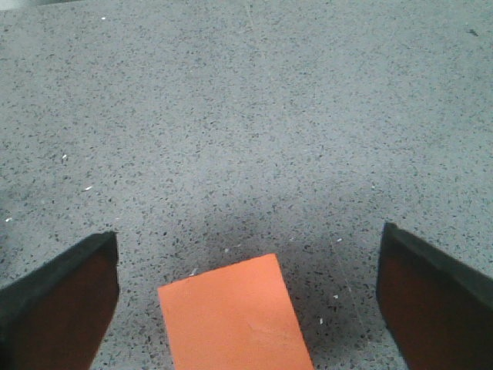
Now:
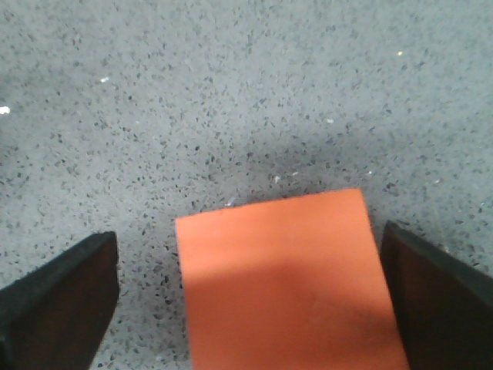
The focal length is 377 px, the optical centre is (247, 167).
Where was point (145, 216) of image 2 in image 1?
[128, 291]
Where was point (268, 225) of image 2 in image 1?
[219, 286]
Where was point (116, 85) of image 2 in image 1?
[98, 191]
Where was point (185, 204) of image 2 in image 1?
[159, 278]
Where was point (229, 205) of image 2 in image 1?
[193, 274]
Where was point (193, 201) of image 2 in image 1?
[165, 275]
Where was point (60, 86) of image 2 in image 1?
[54, 196]
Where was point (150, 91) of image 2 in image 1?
[125, 193]
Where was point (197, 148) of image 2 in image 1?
[165, 233]
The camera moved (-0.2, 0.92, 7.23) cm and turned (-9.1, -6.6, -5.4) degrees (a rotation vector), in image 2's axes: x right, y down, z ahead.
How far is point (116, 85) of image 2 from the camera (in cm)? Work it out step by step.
Match in image 1: (98, 191)
Lens distortion: small
With the camera's turn undone = (98, 191) rotated by (9.1, 6.6, 5.4) degrees = (147, 120)
Disparity in y = 120 - 85 = 35 px
Pixels from centre = 120 - 167 = -47 px
Depth = (focal length * move down - pixels from centre * move ahead) / disparity = (377 * 0.92 - (-47) * 7.23) / 35 = (346.84 - (-339.81)) / 35 = 686.65 / 35 = 19.6 cm
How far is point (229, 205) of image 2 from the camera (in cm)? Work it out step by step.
Match in image 1: (193, 274)
Lens distortion: small
With the camera's turn undone = (193, 274) rotated by (9.1, 6.6, 5.4) degrees = (231, 208)
Disparity in y = 208 - 205 = 3 px, too small to triangulate
Depth by eye ≈ 17.9 cm
